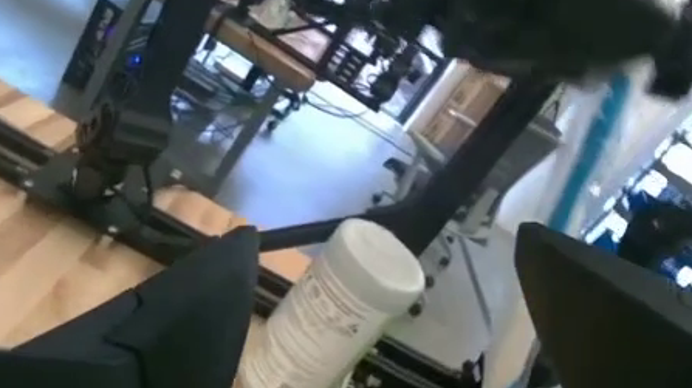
Q1. Looking down the gripper's axis, how far ahead of the tips is the white round container @ x=361, y=286?
A1. 30.4 centimetres.

Q2. To aim the TCP right at the white round container @ x=361, y=286, is that up or down in the image?
A2. Down.

